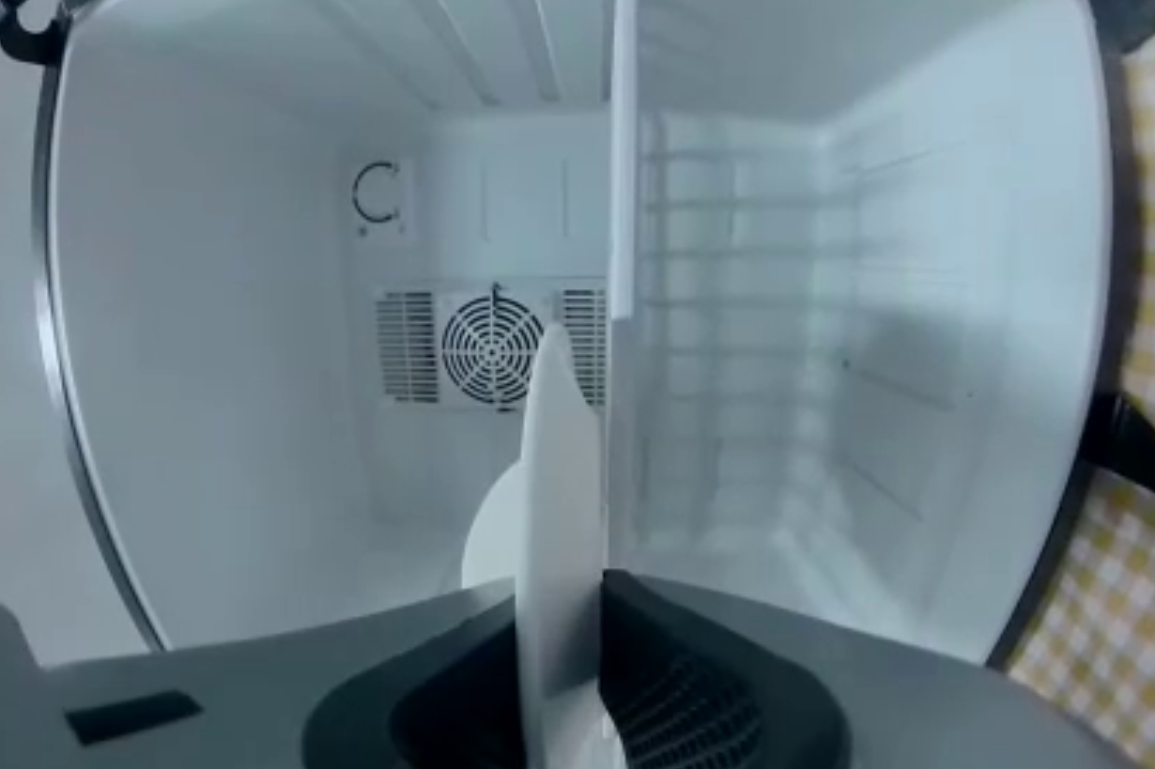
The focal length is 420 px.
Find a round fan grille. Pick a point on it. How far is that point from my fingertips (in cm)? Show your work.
Where the fingertips would meet: pixel (556, 567), depth ≈ 10.7 cm
Round fan grille: pixel (491, 336), depth ≈ 30.3 cm
Ahead = object depth - fingertip depth = 30.3 - 10.7 = 19.6 cm
Right of the fingertips ≈ -5.9 cm
Down from the fingertips ≈ -7.5 cm
Straight-line distance = sqrt(ahead^2 + right^2 + down^2) = sqrt(19.6^2 + (-5.9)^2 + (-7.5)^2) = 21.8 cm
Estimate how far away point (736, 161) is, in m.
0.275
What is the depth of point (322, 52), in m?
0.163
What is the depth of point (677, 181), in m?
0.280
